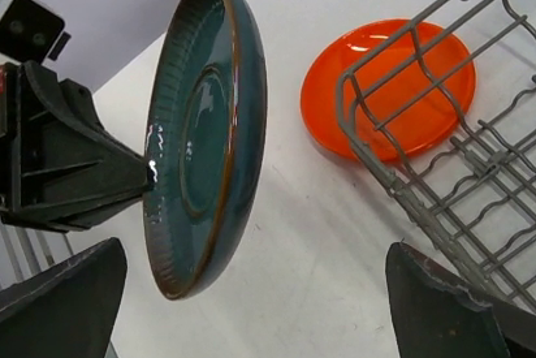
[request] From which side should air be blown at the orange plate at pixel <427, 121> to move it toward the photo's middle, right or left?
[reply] Right
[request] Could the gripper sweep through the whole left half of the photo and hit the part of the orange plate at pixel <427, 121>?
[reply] No
